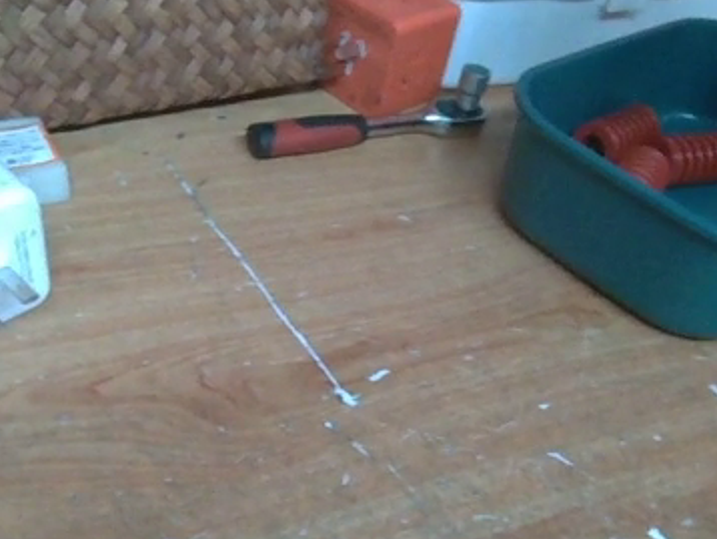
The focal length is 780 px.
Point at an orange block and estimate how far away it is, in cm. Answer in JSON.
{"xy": [391, 27], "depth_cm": 41.9}
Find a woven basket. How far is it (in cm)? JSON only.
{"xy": [65, 41], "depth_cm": 36.0}
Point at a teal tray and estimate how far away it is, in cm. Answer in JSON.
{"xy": [693, 261], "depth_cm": 32.5}
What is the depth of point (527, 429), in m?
0.307
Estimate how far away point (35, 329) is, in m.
0.304
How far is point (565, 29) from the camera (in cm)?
49.2
